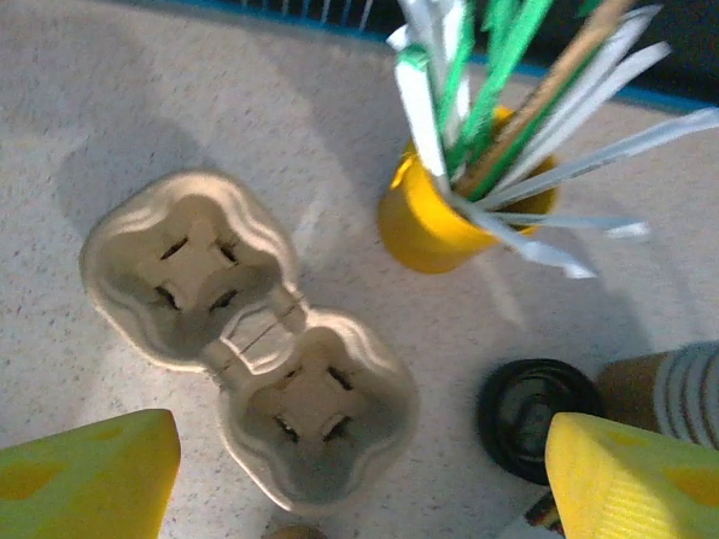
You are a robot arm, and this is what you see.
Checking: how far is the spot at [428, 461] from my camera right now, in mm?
364 millimeters

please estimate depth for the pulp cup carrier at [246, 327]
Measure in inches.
10.5 inches

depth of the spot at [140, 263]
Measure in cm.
27.8 centimeters

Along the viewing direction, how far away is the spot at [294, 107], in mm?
406 millimeters

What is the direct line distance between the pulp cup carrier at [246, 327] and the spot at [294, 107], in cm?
22.2 centimeters

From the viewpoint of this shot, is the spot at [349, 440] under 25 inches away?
yes

